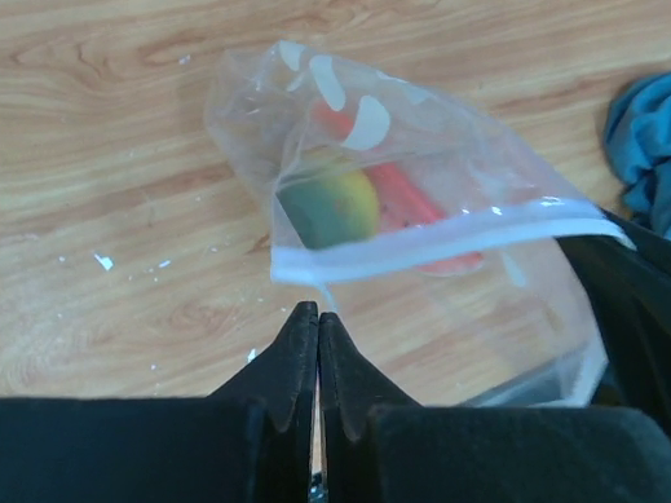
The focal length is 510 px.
Query: Compute the depth of the point at x=416, y=384 in camera coordinates. (Unit: metres)
Result: ~0.463 m.
Query: For this image, determine the depth of the point at x=658, y=26. (Unit: metres)
Result: ~0.541 m.
Query: Please report the distance between the lens and the point at x=503, y=203. (Unit: metres)
Result: ~0.147 m.
